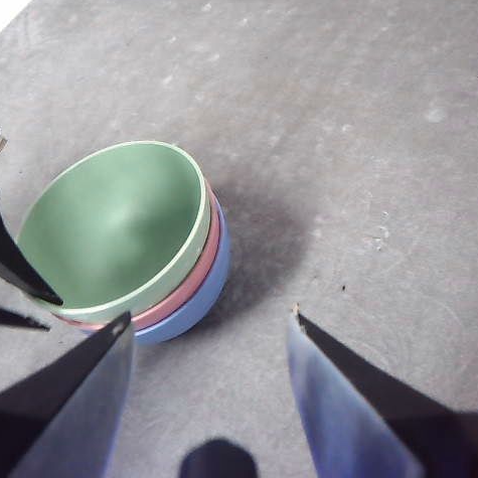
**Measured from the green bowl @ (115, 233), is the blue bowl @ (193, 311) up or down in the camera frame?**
down

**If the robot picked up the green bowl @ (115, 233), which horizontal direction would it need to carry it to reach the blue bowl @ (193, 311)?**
right

